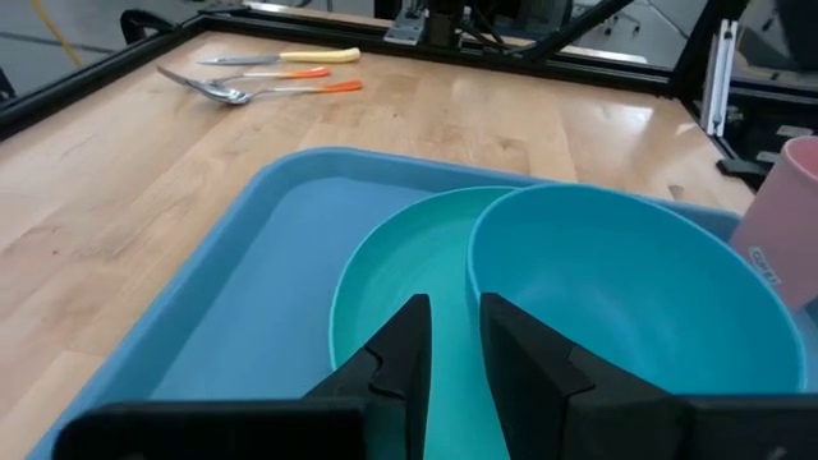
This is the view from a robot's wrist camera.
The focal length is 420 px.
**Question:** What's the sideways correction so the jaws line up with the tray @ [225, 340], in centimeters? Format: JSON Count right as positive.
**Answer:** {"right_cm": -12.0}

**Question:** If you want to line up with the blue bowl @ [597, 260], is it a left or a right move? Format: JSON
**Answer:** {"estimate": "right"}

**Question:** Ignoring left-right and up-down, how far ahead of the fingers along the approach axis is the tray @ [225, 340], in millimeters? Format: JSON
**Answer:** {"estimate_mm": 108}

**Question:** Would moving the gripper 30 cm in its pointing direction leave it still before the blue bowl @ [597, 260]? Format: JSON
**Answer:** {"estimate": false}

